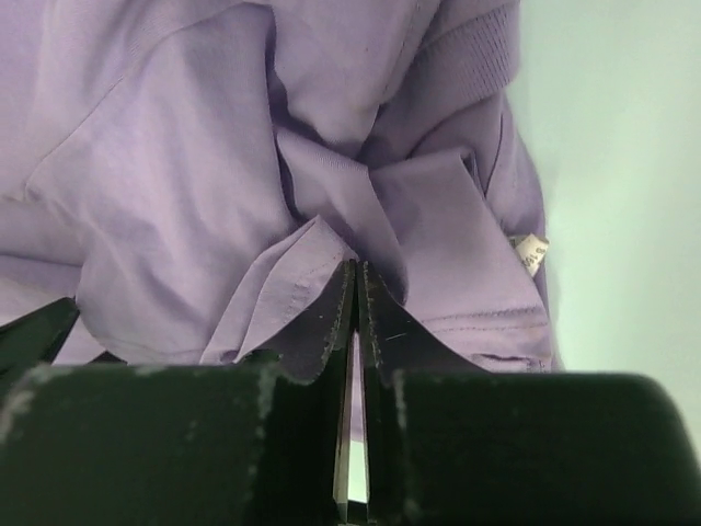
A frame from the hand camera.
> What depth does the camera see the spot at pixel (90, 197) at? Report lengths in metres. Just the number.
0.191
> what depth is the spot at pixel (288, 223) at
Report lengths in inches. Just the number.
6.6
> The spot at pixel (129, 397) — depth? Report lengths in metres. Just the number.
0.031
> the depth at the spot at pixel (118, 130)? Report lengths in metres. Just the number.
0.171
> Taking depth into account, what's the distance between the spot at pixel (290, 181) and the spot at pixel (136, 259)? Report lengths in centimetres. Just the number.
9.2
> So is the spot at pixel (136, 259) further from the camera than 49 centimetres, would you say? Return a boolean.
false
